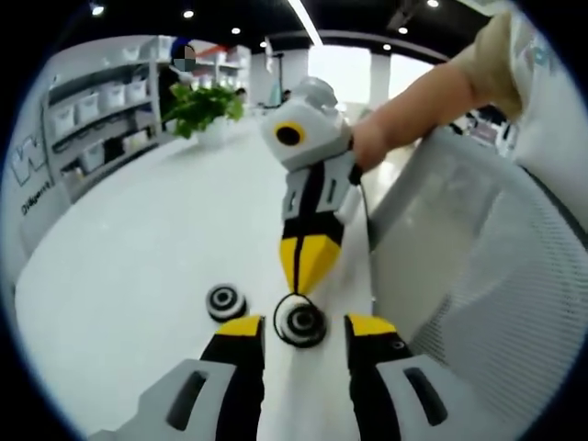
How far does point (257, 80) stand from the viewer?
361.5 centimetres

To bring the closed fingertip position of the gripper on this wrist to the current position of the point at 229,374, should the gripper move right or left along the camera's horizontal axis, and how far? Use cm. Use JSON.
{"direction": "left", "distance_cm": 3.0}

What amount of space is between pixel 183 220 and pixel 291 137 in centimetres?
27.1

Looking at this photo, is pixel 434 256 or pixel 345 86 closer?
pixel 434 256

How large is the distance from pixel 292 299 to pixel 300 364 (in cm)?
7.3

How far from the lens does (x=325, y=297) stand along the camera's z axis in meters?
0.21

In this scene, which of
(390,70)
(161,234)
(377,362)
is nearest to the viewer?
(377,362)

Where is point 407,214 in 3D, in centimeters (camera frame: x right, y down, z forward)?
(15.7, -1.6, 25.9)

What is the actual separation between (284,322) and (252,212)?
215 mm

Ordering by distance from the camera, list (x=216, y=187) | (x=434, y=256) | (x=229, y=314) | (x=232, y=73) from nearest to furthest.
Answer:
(x=229, y=314)
(x=434, y=256)
(x=216, y=187)
(x=232, y=73)

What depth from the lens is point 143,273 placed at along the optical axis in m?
0.21

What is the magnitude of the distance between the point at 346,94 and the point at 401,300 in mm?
5078

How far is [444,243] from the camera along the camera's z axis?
0.18 meters

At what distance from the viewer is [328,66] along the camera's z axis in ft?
11.70

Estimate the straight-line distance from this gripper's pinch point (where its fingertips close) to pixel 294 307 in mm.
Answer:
63

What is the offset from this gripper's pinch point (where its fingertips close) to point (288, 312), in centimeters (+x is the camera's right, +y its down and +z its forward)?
(-1.5, 2.3, 5.5)

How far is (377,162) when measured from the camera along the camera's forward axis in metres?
0.23

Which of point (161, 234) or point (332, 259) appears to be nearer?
point (332, 259)

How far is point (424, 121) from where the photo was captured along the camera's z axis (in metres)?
0.20

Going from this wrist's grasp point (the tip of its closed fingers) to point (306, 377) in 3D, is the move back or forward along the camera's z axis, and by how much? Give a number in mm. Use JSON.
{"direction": "forward", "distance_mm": 20}

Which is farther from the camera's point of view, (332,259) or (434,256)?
(434,256)

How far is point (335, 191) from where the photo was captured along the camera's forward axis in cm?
16.0

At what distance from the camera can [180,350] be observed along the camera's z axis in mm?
141

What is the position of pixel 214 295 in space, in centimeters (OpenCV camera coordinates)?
(-9.1, 7.3, 18.0)

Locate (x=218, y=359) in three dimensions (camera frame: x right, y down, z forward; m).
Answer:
(-0.035, 0.057, 0.063)

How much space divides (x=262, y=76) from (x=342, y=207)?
16.308ft

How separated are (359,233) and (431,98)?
23.3 centimetres
